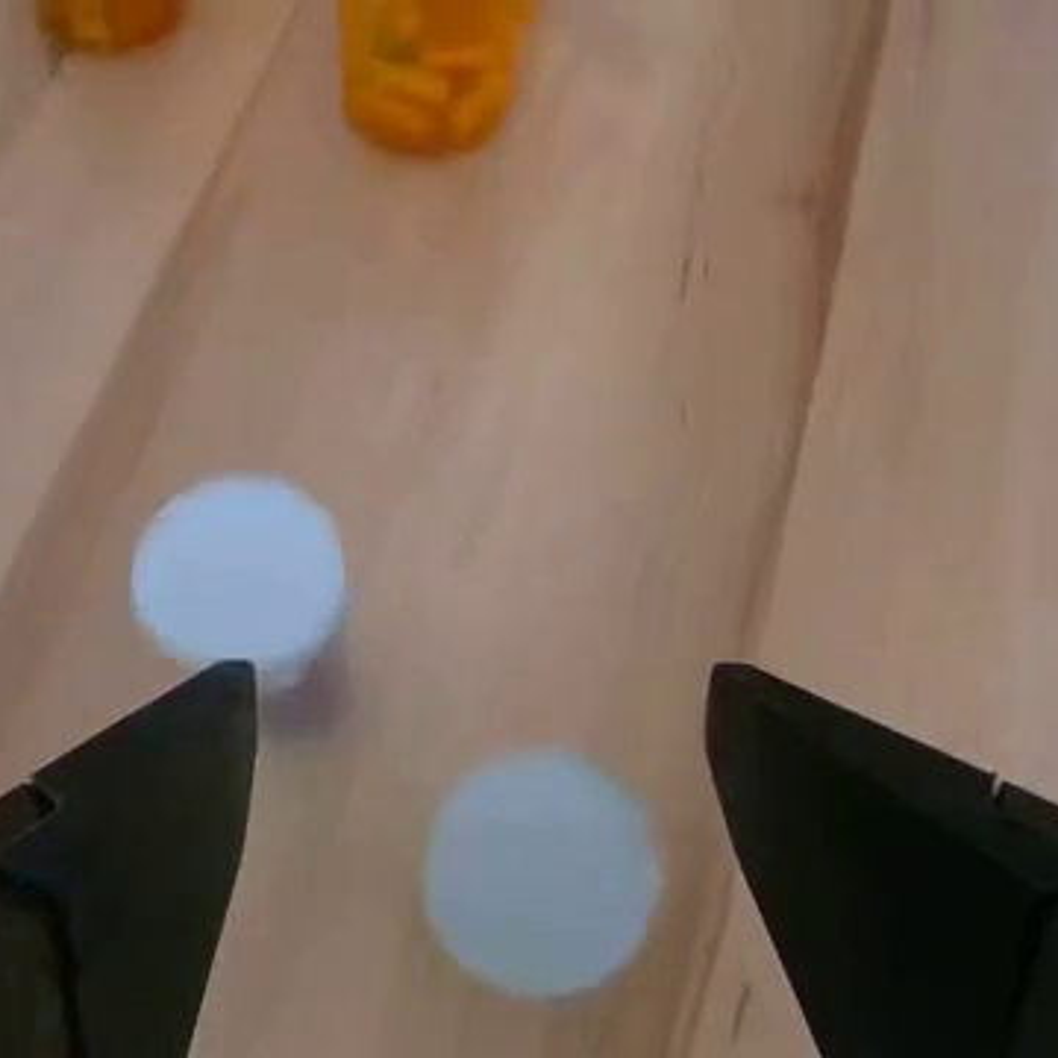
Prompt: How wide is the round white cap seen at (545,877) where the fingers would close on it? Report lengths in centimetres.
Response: Around 2.6 cm.

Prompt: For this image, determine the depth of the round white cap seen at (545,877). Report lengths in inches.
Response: Around 4.2 in.

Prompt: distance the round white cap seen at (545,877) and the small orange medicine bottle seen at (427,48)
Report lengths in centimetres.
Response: Around 17.1 cm.

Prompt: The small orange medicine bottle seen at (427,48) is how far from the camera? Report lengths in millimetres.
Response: Around 202 mm.

